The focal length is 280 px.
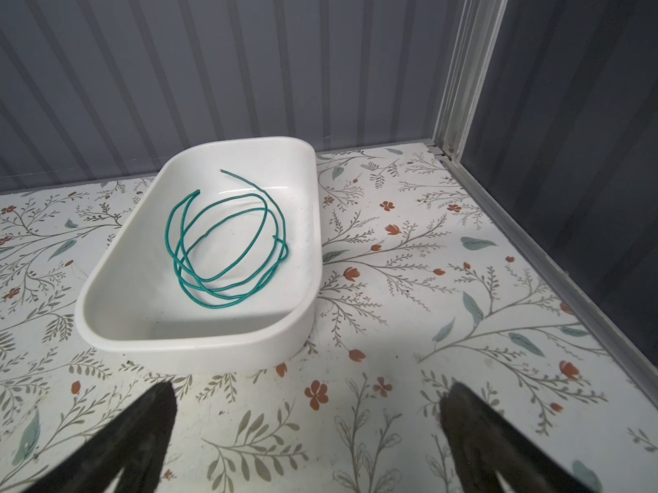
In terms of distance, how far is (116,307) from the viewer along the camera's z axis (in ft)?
0.630

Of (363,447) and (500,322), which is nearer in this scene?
(363,447)

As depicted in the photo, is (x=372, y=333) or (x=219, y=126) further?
(x=219, y=126)

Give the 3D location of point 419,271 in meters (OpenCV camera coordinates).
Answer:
(0.083, 0.021, 0.266)

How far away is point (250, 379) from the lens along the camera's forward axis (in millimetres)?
201

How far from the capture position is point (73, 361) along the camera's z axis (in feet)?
0.686

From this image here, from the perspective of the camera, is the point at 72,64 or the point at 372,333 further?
the point at 72,64

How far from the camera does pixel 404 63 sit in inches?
15.80

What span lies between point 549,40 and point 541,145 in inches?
3.82

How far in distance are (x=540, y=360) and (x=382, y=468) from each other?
13.5 cm

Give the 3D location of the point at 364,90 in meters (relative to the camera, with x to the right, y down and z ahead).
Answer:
(0.053, -0.221, 0.417)

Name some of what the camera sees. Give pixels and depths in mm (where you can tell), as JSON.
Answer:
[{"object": "dark green cable", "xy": [176, 260]}, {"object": "white tray", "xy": [203, 341], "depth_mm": 149}]

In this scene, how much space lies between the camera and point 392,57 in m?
0.393

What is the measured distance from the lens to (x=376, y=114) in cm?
44.4

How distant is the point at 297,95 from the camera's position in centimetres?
40.4

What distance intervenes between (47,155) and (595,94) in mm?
689

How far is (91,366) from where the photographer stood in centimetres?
20.6

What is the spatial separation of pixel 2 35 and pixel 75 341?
37.1cm
